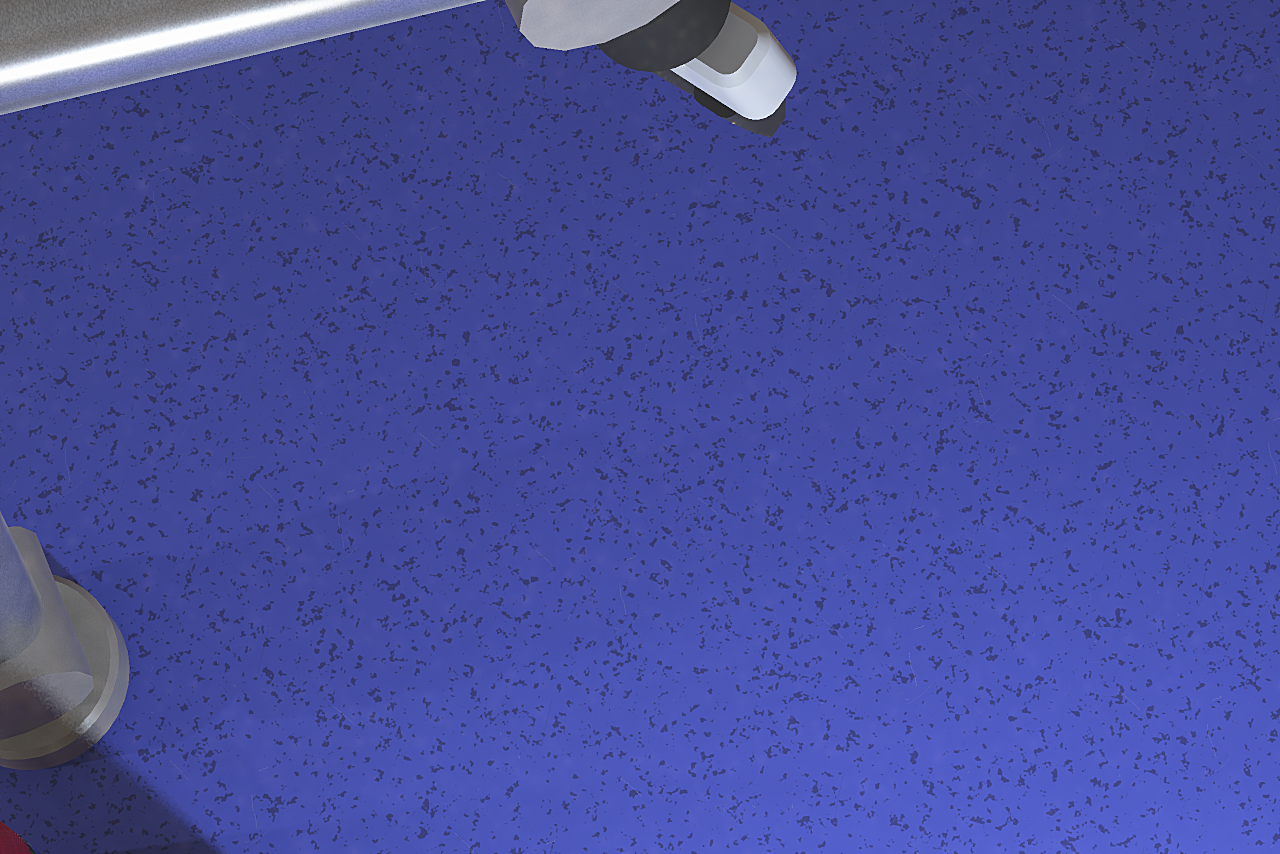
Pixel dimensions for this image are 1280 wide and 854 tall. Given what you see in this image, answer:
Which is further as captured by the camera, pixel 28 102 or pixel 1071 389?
pixel 1071 389

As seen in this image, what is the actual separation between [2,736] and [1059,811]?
600mm

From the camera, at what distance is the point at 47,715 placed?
1765 mm

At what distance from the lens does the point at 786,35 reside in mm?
1942

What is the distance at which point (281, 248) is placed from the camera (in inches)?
75.60

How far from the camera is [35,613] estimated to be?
170.1 centimetres

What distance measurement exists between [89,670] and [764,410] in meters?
0.426

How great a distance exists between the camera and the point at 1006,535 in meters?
1.826

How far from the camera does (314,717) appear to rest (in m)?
1.822

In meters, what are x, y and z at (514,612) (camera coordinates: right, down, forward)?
(-0.074, 0.109, 1.833)

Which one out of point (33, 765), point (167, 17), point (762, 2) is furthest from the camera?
point (762, 2)

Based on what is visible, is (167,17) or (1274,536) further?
(1274,536)

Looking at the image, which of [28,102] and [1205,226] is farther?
[1205,226]

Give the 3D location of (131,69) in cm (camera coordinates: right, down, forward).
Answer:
(-19.4, -13.6, 119.2)

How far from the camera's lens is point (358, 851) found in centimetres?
179.4

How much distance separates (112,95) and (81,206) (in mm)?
77

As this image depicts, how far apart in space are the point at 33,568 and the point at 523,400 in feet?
1.033

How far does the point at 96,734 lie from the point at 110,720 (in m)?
0.012

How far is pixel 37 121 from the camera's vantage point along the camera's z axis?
1961mm

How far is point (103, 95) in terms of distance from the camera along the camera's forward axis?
77.30 inches

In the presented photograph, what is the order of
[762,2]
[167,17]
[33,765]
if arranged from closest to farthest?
[167,17] < [33,765] < [762,2]

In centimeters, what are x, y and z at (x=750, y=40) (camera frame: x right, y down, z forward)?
(4.9, -17.1, 138.5)

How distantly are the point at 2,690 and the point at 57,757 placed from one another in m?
0.118
